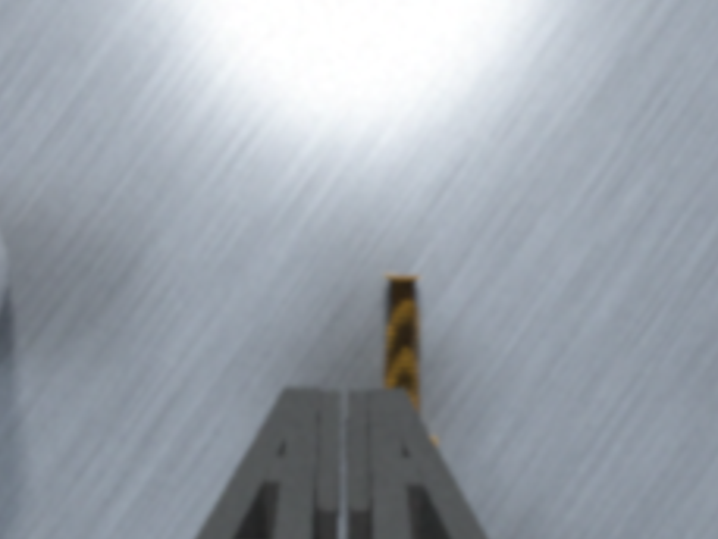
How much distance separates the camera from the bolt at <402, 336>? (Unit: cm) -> 19.4cm
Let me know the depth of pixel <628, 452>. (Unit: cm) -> 20.6cm
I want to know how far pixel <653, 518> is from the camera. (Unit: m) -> 0.206m
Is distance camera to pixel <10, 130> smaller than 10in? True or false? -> True
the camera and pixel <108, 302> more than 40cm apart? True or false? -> False
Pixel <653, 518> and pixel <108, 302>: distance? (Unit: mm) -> 153mm
